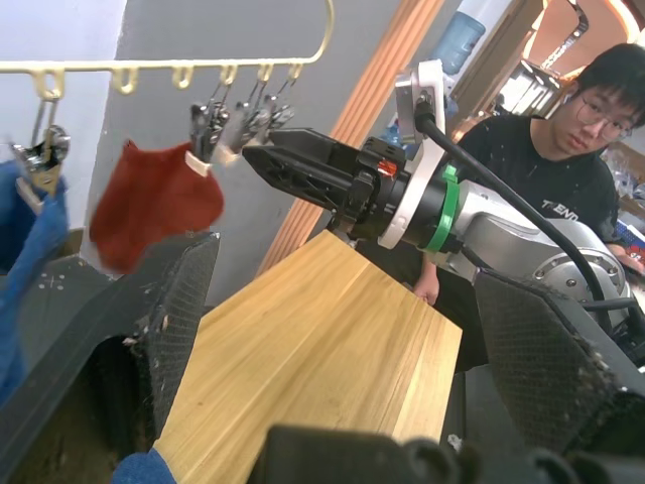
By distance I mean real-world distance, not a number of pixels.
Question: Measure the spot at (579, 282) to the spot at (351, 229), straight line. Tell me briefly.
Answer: Around 139 millimetres, point to point.

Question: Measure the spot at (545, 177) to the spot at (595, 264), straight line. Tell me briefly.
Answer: Around 771 millimetres, point to point.

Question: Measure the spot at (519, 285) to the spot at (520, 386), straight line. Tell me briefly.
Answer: Around 21 millimetres, point to point.

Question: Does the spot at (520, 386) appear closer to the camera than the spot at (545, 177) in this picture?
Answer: Yes

